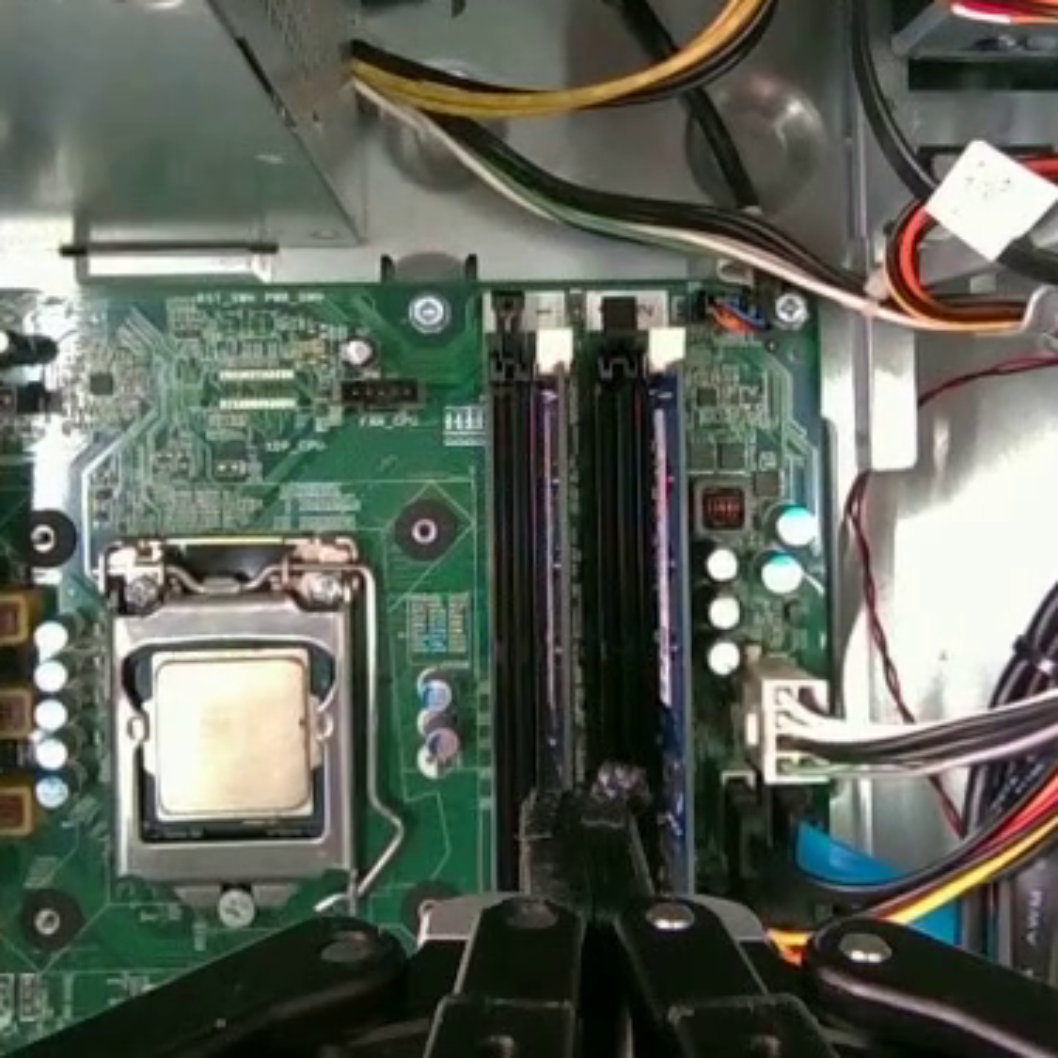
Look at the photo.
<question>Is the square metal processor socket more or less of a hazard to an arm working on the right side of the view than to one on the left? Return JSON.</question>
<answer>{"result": "less"}</answer>
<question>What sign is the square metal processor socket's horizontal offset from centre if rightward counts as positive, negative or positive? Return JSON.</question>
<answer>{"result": "negative"}</answer>
